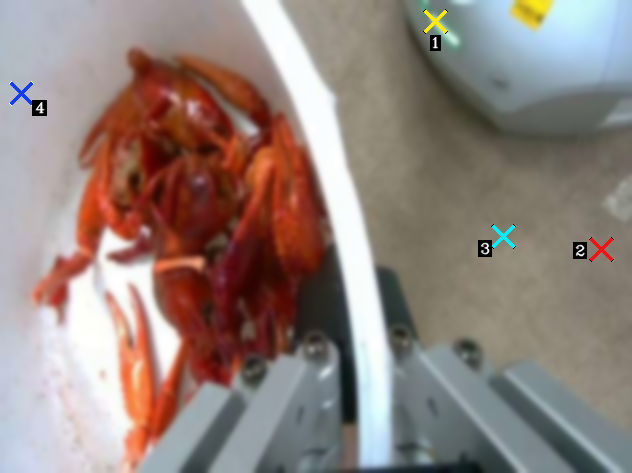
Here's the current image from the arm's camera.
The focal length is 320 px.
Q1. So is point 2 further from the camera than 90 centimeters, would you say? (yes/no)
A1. No

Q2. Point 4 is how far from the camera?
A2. Approximately 18.2 centimeters.

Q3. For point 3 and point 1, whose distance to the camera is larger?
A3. It's point 3.

